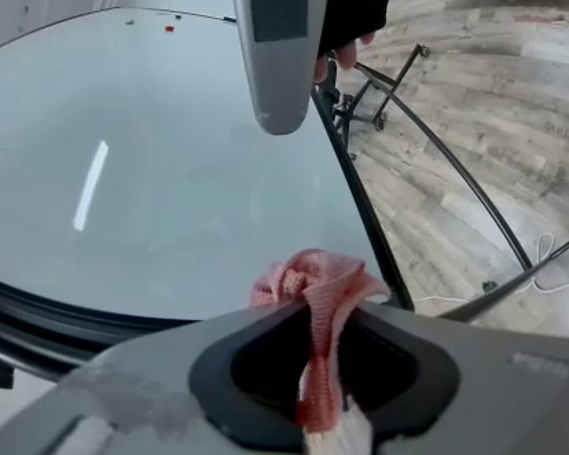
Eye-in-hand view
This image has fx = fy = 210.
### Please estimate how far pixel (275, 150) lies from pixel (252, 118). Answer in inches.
About 2.6in.

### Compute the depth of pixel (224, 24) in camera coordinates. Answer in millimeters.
About 603mm.

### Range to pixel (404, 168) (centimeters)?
About 106.2cm.

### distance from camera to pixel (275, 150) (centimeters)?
About 22.0cm.

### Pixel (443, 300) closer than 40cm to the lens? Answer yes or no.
No.

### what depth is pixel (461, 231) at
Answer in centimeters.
About 73.4cm.

